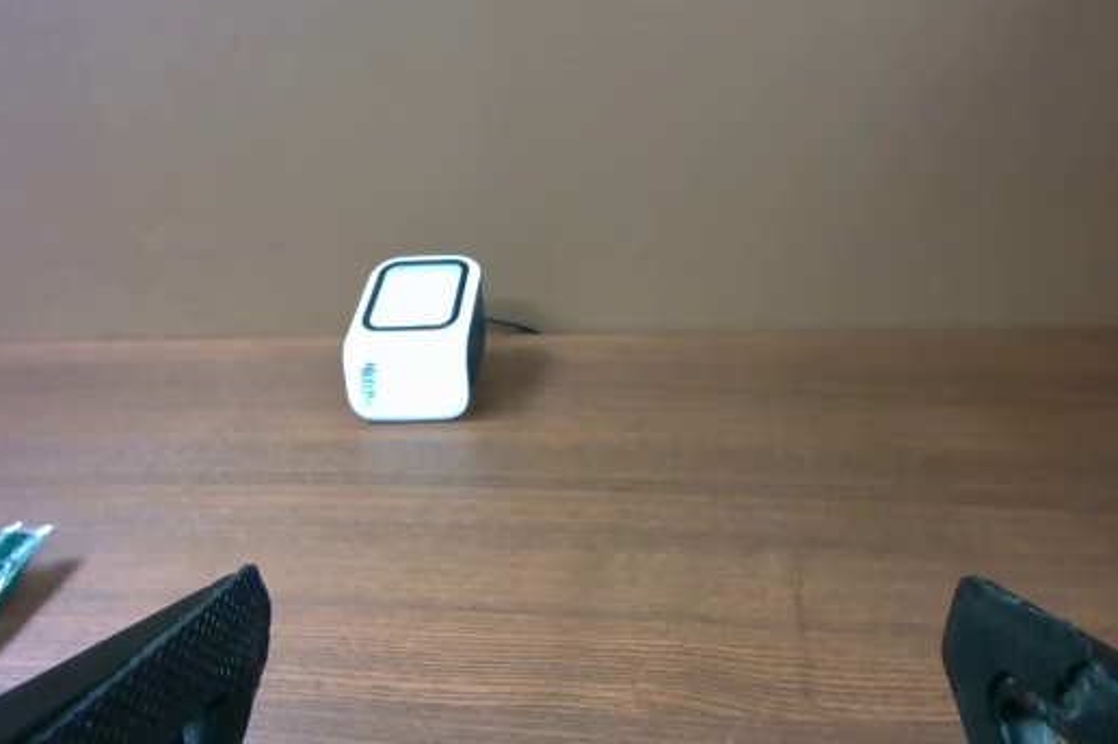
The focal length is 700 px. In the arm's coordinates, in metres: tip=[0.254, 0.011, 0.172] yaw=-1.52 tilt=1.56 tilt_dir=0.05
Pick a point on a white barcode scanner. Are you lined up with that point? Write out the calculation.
White barcode scanner: pixel (414, 340)
Going straight down, the gripper lands: below the image
Gap right in the image ≈ -0.143 m
Gap up in the image ≈ 0.377 m
Image right, in the arm's axes = (cos(yaw), sin(yaw)) = (cos(-1.52), sin(-1.52)) = (0.051, -0.999)
Image up, in the arm's axes = (-sin(yaw), cos(yaw)) = (0.999, 0.051)
Move = gap right × image right + gap up × image up = -0.143 × (0.051, -0.999) + 0.377 × (0.999, 0.051) = (0.369, 0.162) m
Goal = tip + move = (0.254, 0.011) + (0.369, 0.162) = (0.623, 0.173) m
Distance to move = √(0.369² + 0.162²) = 0.403 m
Lined up (within 0.02 m)? 0.403 ≥ 0.02, so no
